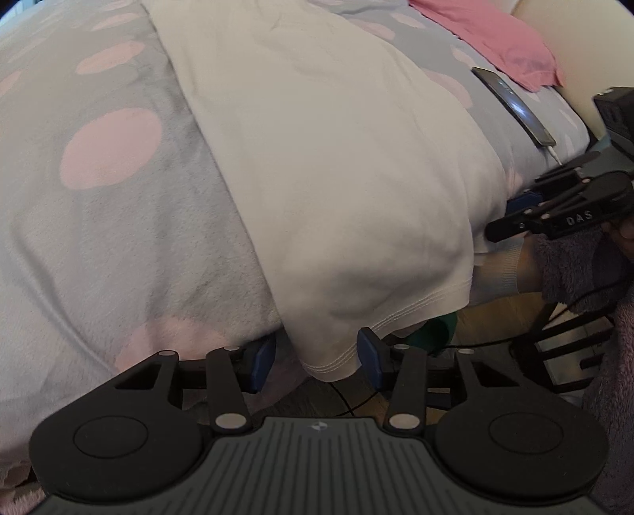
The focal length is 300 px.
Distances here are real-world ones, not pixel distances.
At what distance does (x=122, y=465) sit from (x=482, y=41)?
0.772 meters

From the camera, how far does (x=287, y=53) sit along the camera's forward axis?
0.200 metres

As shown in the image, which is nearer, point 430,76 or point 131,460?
point 131,460

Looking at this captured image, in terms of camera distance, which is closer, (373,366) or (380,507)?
(380,507)

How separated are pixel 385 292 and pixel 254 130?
0.392 feet

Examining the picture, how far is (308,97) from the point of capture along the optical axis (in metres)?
0.180

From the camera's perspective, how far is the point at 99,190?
127 mm

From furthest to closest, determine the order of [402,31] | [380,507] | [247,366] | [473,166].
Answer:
[402,31] > [473,166] > [247,366] > [380,507]

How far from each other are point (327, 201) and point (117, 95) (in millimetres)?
185

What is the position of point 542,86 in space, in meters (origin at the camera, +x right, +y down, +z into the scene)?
(0.565, -0.450, 0.489)

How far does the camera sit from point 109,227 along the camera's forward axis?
4.80 inches

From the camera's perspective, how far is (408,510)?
3.4 cm

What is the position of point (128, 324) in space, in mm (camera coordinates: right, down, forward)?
(-85, 27, 110)

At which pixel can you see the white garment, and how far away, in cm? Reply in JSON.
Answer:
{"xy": [325, 166], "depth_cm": 15.6}

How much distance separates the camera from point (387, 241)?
0.152 meters

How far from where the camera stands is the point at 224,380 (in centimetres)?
7.9

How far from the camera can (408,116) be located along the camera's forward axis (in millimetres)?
203

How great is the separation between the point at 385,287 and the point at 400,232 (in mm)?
31

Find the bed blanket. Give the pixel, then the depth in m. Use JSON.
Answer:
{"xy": [99, 198], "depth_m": 0.126}
